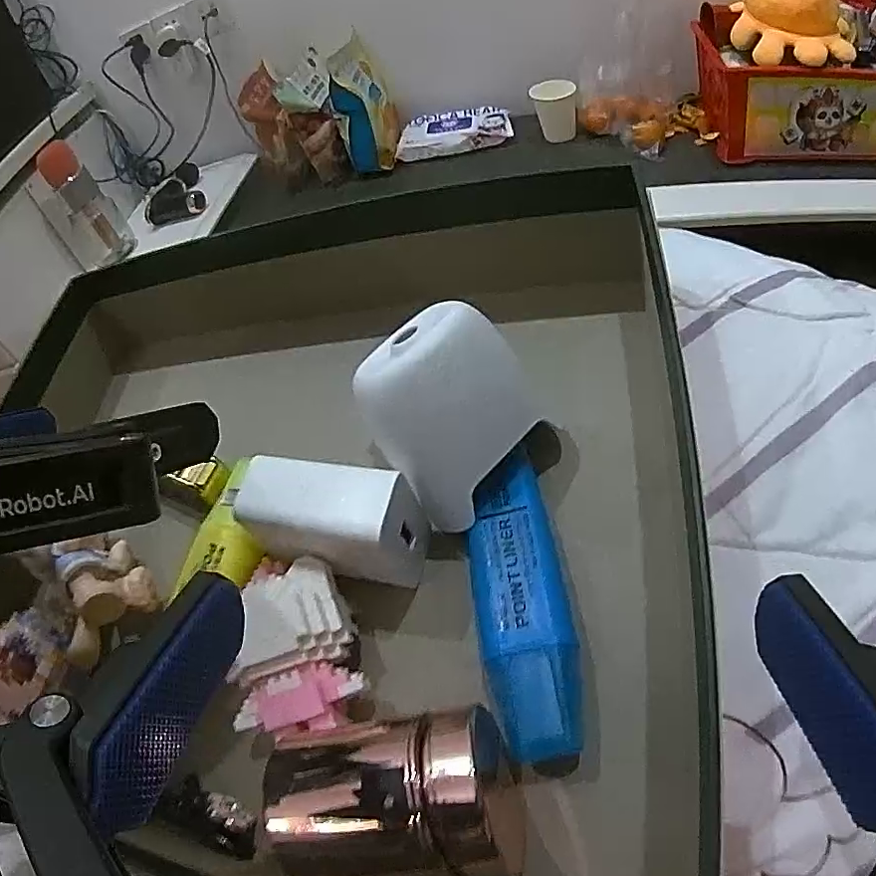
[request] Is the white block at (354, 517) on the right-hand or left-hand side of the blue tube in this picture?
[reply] left
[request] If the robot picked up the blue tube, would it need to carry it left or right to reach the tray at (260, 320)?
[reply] left
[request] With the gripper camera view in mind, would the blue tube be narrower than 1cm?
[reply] no
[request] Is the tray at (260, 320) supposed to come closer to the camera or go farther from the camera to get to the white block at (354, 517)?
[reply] closer
